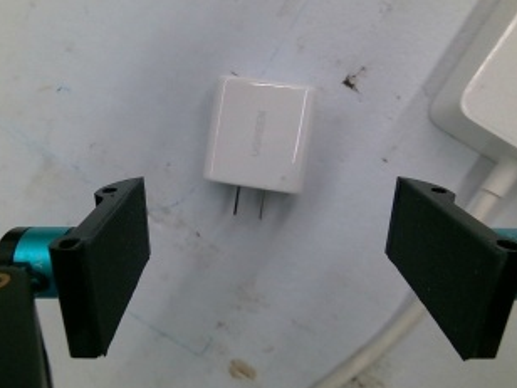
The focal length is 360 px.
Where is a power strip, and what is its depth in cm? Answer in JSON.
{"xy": [512, 104], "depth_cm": 15.0}
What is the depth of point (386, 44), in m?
0.181
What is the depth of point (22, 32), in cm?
20.0
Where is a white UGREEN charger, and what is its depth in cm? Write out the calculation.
Position in the image: (259, 130)
Edges: (252, 187), (267, 81)
Size in the image = √((267 - 252)² + (187 - 81)²) = 107 px
Real size ≈ 4.8 cm
Depth = focal length · real size / size in the image = 360 · 4.8 / 107 = 16.1 cm
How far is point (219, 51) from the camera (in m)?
0.190
